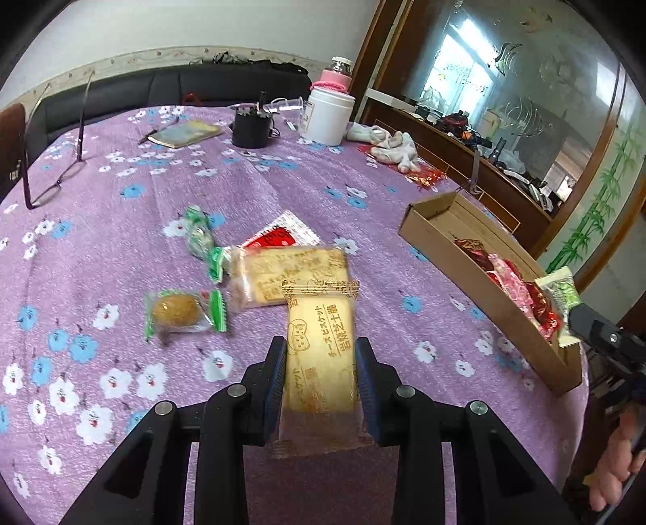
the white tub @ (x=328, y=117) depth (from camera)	0.373 metres
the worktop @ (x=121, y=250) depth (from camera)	0.146 metres
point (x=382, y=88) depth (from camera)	1.138 metres
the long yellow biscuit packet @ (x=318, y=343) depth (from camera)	0.119 metres
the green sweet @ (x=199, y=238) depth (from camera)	0.158 metres
